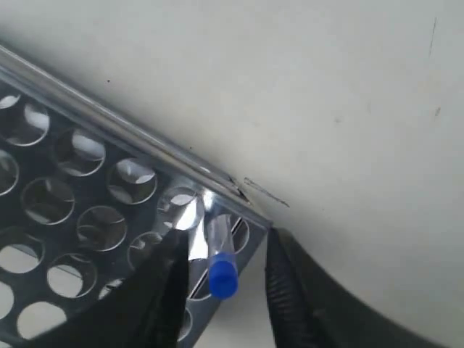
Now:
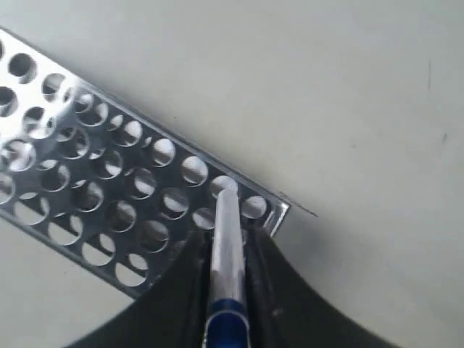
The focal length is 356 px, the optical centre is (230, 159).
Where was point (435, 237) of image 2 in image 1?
[412, 227]
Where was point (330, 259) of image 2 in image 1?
hidden
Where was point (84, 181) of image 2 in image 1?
out of view
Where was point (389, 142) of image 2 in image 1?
[377, 121]
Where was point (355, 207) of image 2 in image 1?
[332, 196]
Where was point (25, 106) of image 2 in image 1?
out of view
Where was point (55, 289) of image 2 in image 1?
out of view
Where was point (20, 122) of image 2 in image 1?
out of view
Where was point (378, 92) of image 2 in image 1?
[370, 59]
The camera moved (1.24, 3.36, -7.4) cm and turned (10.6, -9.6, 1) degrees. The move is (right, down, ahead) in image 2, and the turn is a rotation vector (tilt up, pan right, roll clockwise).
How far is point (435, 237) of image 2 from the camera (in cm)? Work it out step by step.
Same point in image 1: (412, 227)
Lens distortion: small
With the camera's turn undone = (412, 227) rotated by (-10.6, 9.6, -1) degrees = (511, 307)
Shift in x = 511 − 435 = 76 px
Pixels from centre = 511 − 230 = 281 px
Depth = (focal length × move right − pixels from centre × move ahead) / shift = (356 × 1.24 − 281 × (-7.4)) / 76 = (441.44 − (-2079.4)) / 76 = 2520.84 / 76 = 33.2 cm
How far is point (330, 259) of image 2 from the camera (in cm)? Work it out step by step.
Same point in image 1: hidden, so can't triangulate
Estimated depth ≈ 33.0 cm
